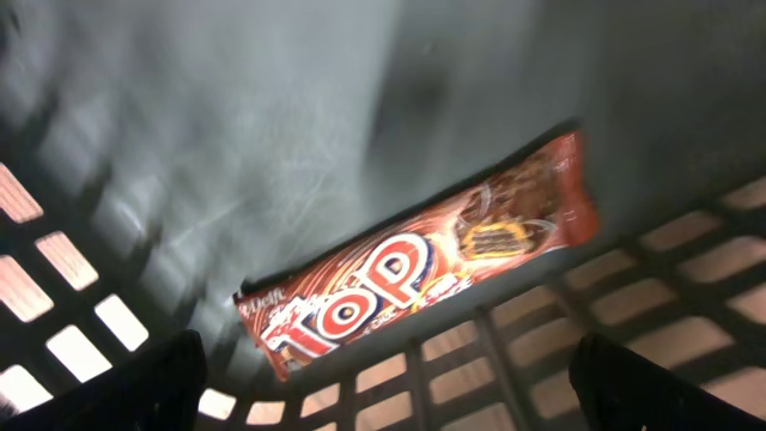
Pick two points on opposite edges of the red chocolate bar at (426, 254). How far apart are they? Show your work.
Actual size: about 16.7 cm
Endpoints: (251, 335), (581, 183)
Apparent size = sqrt((581 - 251)^2 + (335 - 183)^2) = 363 px
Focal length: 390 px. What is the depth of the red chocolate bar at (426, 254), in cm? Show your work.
Distance from the camera = focal length * actual size / apparent size = 390 * 16.7 / 363 = 17.9 cm
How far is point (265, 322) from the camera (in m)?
0.183
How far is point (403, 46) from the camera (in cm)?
16.2
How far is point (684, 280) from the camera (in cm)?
14.3
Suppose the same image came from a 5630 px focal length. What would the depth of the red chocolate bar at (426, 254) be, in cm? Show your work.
Distance from the camera = focal length * actual size / apparent size = 5630 * 16.7 / 363 = 259.0 cm
